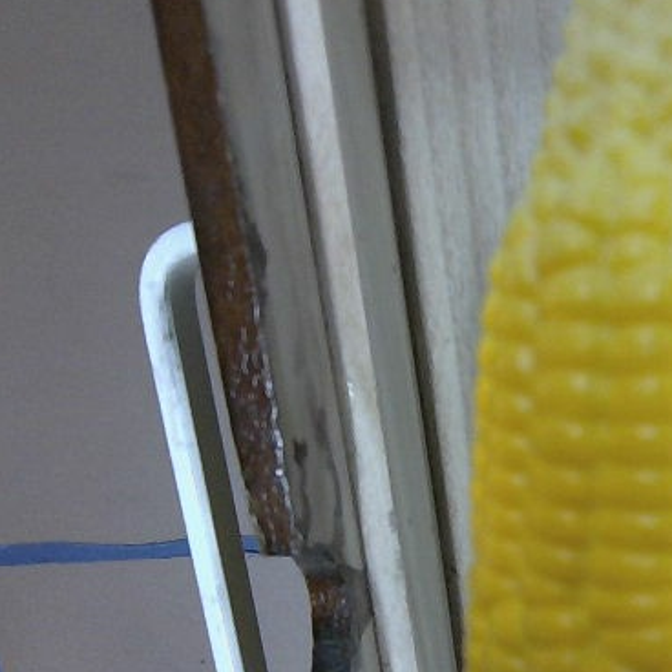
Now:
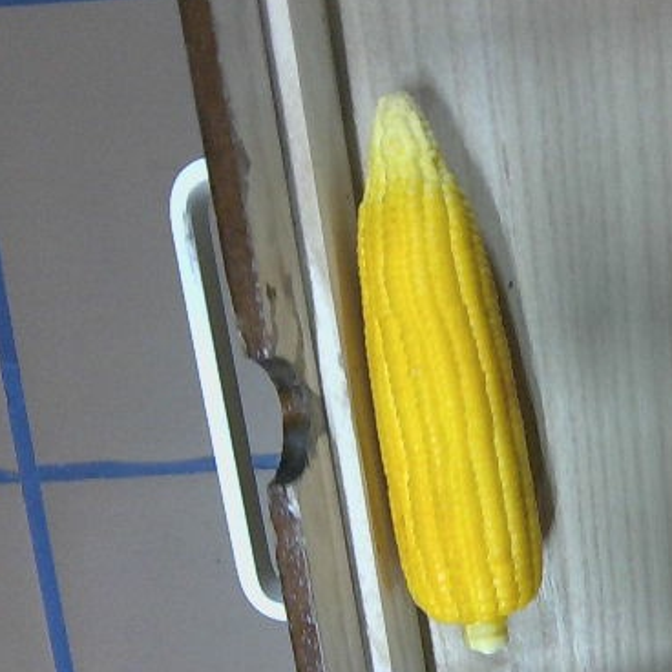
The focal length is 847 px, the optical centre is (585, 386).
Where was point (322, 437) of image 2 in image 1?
[366, 631]
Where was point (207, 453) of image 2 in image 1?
[181, 535]
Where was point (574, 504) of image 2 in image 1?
out of view
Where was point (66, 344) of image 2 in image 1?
[2, 400]
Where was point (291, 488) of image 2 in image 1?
out of view
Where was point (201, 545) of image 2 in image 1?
[179, 641]
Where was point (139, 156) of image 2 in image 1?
[91, 165]
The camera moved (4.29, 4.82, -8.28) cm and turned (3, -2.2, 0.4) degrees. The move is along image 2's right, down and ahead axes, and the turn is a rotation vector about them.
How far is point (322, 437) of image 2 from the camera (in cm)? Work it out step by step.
Match in image 1: (366, 631)
Lens distortion: small
Corrected for the turn = (366, 631) rotated by (-3, 2.2, -0.4) degrees = (399, 679)
Shift in y = 679 − 437 = 242 px
Pixels from centre = 679 − 386 = 293 px
Depth = (focal length × move down − pixels from centre × move ahead) ÷ shift = (847 × 4.82 − 293 × (-8.28)) ÷ 242 = (4082.54 − (-2426.04)) ÷ 242 = 6508.58 ÷ 242 = 26.9 cm
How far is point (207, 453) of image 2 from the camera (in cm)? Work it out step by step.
Match in image 1: (181, 535)
Lens distortion: small
Corrected for the turn = (181, 535) rotated by (-3, 2.2, -0.4) degrees = (217, 581)
Shift in y = 581 − 453 = 128 px
Pixels from centre = 581 − 386 = 195 px
Depth = (focal length × move down − pixels from centre × move ahead) ÷ shift = (847 × 4.82 − 195 × (-8.28)) ÷ 128 = (4082.54 − (-1614.6)) ÷ 128 = 5697.14 ÷ 128 = 44.5 cm
